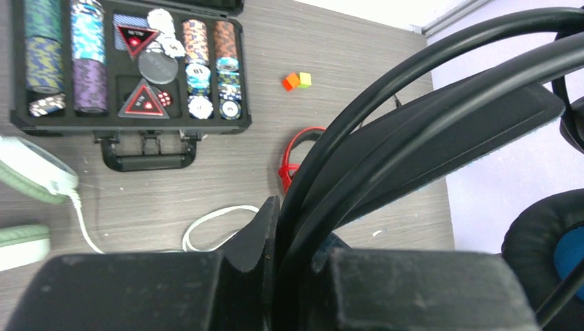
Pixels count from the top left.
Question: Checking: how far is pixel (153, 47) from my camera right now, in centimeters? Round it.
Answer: 47 centimeters.

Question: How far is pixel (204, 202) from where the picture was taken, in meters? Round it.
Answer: 0.53 meters.

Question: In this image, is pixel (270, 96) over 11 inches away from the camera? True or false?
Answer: True.

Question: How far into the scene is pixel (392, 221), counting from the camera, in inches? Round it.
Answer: 29 inches.

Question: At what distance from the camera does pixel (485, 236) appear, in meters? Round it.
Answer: 0.79 meters.

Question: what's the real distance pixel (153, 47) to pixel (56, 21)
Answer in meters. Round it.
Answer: 0.12 meters.

